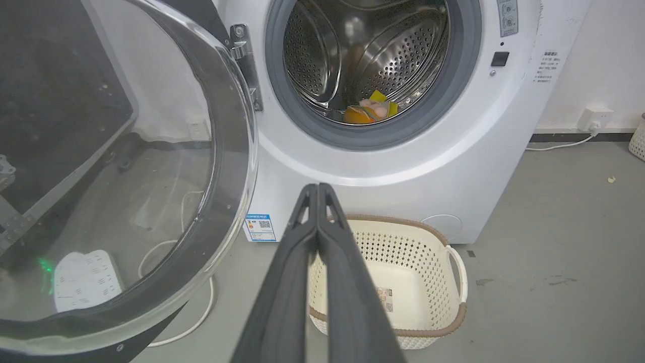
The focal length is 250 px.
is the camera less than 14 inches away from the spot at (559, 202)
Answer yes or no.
No.
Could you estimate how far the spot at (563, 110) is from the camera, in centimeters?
97.2 centimeters.
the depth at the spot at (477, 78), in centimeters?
40.9 centimeters.
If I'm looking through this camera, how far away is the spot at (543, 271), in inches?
23.8 inches.
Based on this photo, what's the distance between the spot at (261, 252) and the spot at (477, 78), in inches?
25.5 inches.
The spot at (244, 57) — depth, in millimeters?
401 millimeters.
